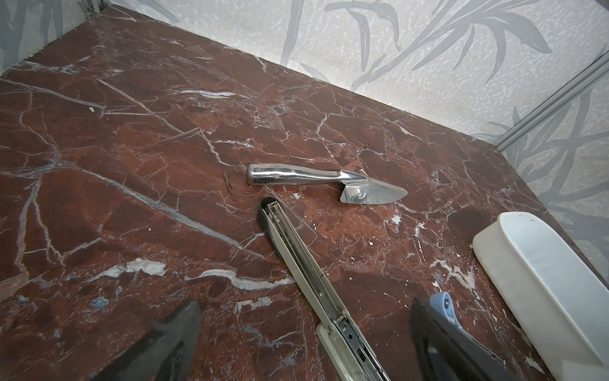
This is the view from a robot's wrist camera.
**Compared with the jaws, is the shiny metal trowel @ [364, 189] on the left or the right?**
Right.

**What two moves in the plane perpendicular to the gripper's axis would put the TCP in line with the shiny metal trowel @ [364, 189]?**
Right 4.0 inches / down 2.6 inches.

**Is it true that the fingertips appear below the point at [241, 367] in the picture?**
No.

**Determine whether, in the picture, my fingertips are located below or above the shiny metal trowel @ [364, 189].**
Below.

